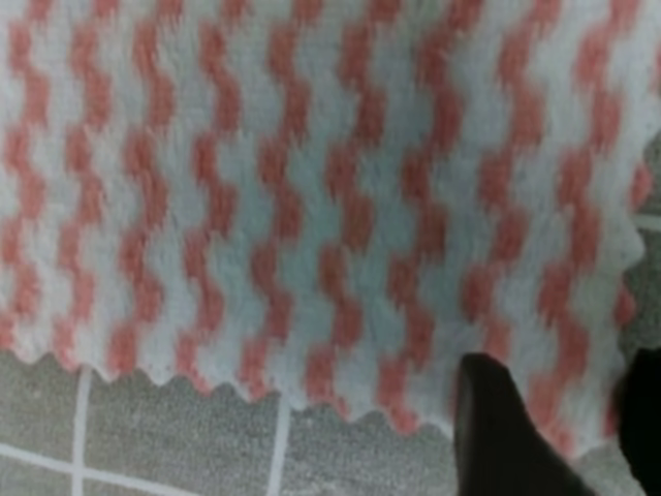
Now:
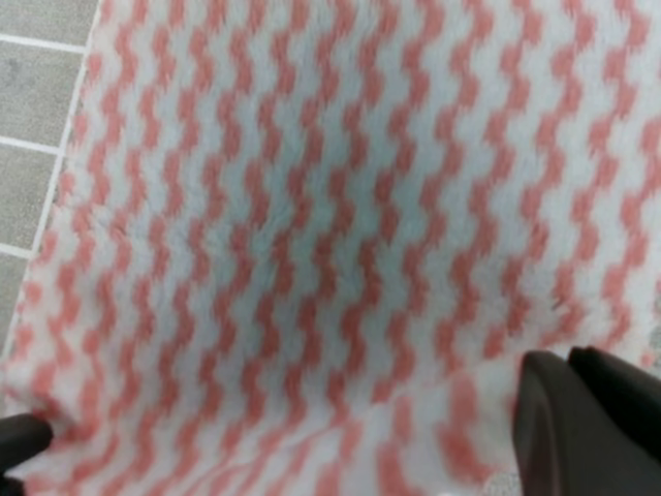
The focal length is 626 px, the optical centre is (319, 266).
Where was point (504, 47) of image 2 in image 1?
out of view
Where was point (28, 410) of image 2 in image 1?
out of view
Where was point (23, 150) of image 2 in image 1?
out of view
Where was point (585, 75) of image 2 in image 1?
out of view
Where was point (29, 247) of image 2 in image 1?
out of view
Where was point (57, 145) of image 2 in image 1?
out of view
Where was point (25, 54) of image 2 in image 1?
out of view
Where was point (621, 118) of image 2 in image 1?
out of view
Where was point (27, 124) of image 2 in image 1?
out of view
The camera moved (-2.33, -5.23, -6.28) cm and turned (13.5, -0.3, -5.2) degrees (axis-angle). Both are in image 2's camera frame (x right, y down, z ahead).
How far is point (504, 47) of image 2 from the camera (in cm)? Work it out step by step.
Match in image 1: out of view, so can't triangulate
Depth by eye ≈ 19.6 cm
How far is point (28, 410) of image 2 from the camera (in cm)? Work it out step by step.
Match in image 1: out of view, so can't triangulate
Depth by eye ≈ 20.7 cm
